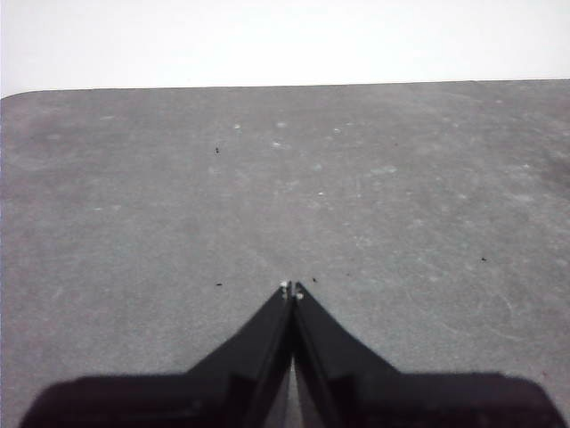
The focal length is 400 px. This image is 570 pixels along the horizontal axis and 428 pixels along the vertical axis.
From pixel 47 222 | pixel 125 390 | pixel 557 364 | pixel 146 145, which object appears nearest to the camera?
pixel 125 390

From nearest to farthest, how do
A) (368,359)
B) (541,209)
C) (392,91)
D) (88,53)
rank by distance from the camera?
1. (368,359)
2. (541,209)
3. (88,53)
4. (392,91)

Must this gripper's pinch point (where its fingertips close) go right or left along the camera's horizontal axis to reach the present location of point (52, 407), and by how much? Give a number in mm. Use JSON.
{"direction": "left", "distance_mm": 31}

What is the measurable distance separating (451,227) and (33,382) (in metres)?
0.345

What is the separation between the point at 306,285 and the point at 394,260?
3.17 inches

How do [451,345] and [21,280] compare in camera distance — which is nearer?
[451,345]

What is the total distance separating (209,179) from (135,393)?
1.324 ft

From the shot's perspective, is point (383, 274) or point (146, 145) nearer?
point (383, 274)

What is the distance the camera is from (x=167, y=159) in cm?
48.7

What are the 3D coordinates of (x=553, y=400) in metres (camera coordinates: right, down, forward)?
(0.153, 0.109, 0.236)

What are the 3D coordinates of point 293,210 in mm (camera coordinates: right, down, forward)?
(2, -4, 398)

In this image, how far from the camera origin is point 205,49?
0.702 m

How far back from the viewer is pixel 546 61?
81.6 cm

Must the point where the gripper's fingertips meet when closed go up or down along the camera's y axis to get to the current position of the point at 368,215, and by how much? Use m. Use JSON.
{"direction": "up", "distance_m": 0.026}

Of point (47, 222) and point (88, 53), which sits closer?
point (47, 222)

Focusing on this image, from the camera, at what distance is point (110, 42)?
2.202 ft

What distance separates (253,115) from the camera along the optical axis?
0.623m

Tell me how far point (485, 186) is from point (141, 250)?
364 millimetres

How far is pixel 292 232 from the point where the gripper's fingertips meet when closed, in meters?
0.235

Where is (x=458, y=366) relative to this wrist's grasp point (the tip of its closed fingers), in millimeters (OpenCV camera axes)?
(104, 68, 121)

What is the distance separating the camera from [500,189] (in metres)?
0.448

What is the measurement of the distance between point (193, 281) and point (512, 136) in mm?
497

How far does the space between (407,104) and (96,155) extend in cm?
48.6

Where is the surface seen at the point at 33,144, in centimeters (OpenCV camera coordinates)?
(-32.5, -8.9, 51.2)

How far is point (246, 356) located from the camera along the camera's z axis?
85 mm

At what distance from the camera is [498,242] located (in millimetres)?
363

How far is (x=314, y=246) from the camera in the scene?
35.2 cm
